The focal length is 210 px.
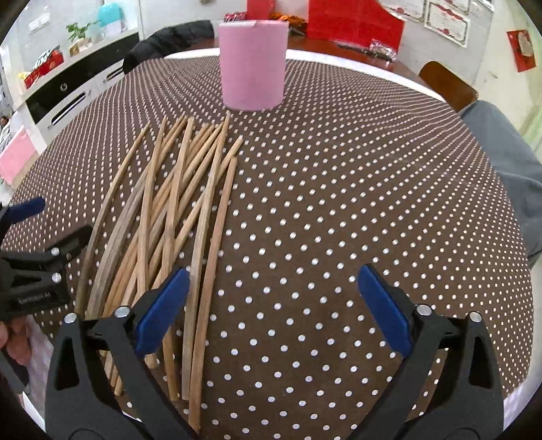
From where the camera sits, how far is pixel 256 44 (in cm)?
16.1

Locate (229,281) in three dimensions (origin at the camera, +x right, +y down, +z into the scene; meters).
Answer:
(-0.025, 0.038, 0.125)

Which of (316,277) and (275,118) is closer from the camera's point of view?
(316,277)

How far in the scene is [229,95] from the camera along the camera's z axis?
0.22 meters

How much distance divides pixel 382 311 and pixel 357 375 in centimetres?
5.0

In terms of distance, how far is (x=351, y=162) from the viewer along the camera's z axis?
18.6cm

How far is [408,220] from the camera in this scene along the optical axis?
0.15 m

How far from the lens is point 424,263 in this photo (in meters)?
0.13

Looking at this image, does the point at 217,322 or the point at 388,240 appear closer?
the point at 217,322

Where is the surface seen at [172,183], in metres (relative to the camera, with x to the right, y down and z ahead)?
(-0.082, -0.029, 0.162)

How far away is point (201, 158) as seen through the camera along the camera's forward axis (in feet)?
0.59

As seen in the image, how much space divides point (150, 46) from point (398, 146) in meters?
0.80

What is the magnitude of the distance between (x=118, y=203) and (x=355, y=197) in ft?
0.68

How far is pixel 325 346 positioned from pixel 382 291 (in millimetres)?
49

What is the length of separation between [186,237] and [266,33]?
0.678 feet

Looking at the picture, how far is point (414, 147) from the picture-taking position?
0.686 ft

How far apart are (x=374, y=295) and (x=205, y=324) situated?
0.09 metres

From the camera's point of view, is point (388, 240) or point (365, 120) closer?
point (388, 240)

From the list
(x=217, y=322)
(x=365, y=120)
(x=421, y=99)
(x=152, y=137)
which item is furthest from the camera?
(x=421, y=99)

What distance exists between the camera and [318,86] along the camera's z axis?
28.4 centimetres

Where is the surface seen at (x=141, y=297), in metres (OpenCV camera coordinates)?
(-0.058, 0.036, 0.078)

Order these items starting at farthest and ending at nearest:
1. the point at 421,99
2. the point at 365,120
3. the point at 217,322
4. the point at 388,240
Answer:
the point at 421,99
the point at 365,120
the point at 388,240
the point at 217,322

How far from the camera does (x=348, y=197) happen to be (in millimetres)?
163
